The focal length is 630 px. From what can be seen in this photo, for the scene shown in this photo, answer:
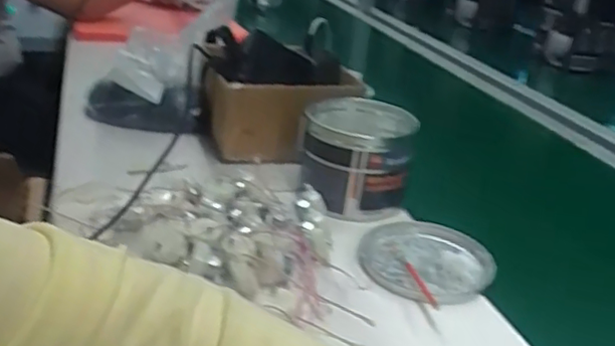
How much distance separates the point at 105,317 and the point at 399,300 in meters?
0.34

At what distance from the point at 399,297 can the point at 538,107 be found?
750 mm

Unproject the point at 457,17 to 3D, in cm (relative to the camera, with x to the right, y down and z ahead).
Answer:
(43.5, -44.9, 181.6)

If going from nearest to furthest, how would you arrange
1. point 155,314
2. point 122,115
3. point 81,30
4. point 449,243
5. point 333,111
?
point 155,314 < point 449,243 < point 333,111 < point 122,115 < point 81,30

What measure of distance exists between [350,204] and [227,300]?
384 mm

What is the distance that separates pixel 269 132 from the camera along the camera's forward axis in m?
0.78

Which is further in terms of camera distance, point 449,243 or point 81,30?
point 81,30

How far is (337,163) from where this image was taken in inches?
26.50

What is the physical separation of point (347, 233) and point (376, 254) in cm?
5.0

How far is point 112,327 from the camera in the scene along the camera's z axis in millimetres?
284

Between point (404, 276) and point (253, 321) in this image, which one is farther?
point (404, 276)

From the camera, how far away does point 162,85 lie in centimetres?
85.9

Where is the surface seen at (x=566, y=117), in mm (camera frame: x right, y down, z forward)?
(475, -102, 1151)

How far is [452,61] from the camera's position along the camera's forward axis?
143.6cm

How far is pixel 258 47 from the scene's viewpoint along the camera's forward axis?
86.4cm

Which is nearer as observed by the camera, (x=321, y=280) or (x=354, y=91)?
(x=321, y=280)

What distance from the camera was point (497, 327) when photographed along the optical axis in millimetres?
551

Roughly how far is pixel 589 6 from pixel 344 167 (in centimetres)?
102.4

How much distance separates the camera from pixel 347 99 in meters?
0.76

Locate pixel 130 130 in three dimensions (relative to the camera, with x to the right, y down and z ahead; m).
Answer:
(-0.240, -0.058, 0.849)

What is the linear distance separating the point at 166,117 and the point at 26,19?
0.91m

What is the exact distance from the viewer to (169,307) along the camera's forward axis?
29.8cm

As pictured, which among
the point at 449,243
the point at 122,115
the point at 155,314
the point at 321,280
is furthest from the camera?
the point at 122,115
